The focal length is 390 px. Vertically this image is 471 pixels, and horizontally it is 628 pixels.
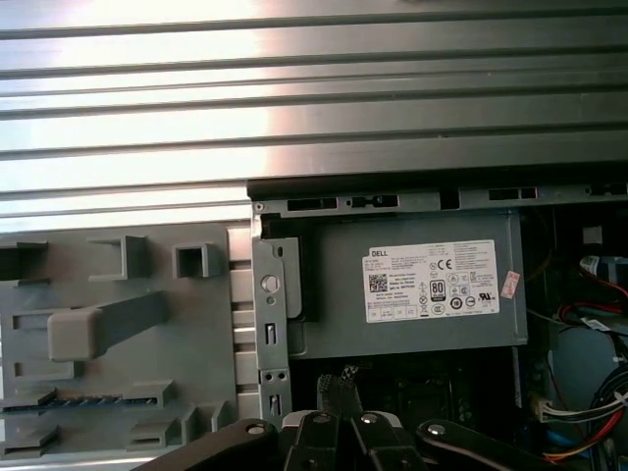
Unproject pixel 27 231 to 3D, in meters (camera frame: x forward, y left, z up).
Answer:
(0.374, 0.277, 0.009)

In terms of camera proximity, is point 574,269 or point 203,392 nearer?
point 574,269

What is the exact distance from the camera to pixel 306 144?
381mm

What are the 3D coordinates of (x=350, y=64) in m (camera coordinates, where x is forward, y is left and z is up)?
(0.384, -0.038, 0.175)

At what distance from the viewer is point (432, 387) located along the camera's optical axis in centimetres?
35.7

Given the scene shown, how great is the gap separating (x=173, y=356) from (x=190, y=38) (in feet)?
1.018

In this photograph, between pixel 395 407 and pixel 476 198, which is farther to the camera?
pixel 395 407

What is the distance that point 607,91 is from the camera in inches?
15.35

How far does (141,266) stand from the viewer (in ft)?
1.179

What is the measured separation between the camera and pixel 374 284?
0.726 feet

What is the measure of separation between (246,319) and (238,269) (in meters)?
0.049

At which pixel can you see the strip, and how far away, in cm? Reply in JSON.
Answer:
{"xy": [88, 400], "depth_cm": 35.5}

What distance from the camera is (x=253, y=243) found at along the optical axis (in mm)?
207

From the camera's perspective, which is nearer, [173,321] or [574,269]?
[574,269]

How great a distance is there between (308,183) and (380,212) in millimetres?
42

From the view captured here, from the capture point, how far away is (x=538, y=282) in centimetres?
36.2

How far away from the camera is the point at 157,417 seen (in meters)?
0.363

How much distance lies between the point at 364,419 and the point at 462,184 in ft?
0.476
